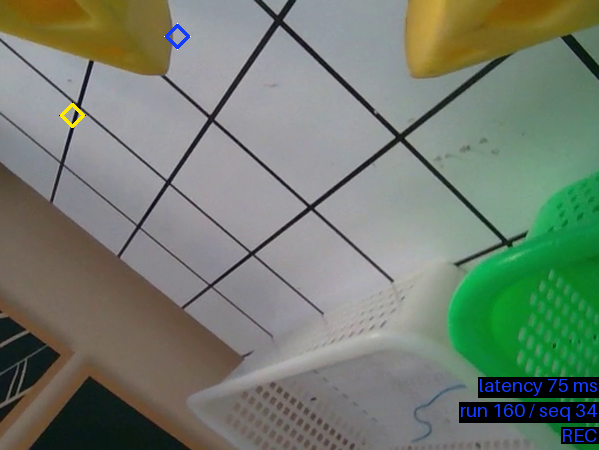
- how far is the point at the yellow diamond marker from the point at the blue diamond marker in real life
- 16.4cm
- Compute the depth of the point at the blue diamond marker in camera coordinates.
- 30.0cm
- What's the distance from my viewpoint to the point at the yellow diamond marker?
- 40.5cm
